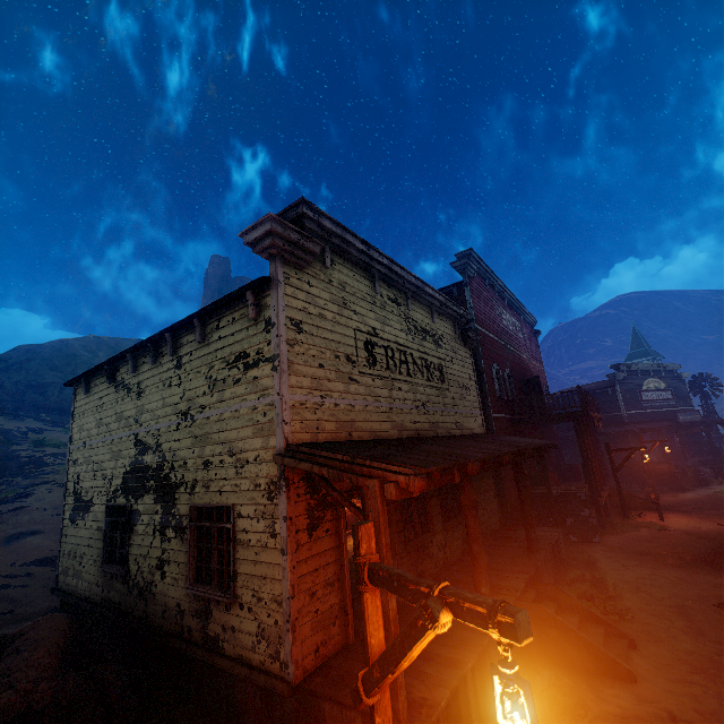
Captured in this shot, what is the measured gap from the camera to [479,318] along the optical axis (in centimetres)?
1697

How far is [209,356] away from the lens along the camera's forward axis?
743cm

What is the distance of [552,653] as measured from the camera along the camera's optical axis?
652 cm

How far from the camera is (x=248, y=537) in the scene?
19.6 ft

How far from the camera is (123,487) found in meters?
8.93

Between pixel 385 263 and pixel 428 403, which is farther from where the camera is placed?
pixel 428 403

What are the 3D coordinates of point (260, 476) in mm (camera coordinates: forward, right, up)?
(6008, -1680, -1906)

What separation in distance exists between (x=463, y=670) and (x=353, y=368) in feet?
17.1

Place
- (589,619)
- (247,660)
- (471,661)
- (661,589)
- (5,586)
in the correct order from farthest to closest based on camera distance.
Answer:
1. (5,586)
2. (661,589)
3. (589,619)
4. (247,660)
5. (471,661)

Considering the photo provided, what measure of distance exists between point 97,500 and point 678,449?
126ft

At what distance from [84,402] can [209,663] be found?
8.84m

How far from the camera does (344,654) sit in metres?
5.62

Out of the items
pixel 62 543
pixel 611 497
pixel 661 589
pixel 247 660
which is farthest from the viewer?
pixel 611 497

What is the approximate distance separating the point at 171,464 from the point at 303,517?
3.72m

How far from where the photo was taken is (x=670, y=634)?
23.4 feet

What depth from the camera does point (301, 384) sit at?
6418 mm

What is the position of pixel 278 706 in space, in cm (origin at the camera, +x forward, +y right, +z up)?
(525, -121, -500)

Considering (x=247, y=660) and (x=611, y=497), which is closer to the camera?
(x=247, y=660)

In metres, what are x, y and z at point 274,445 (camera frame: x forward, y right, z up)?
(5.91, -1.43, -1.36)

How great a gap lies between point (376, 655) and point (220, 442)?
4777 mm

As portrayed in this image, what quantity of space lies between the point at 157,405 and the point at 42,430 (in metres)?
33.6

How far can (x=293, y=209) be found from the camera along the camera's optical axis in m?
7.25
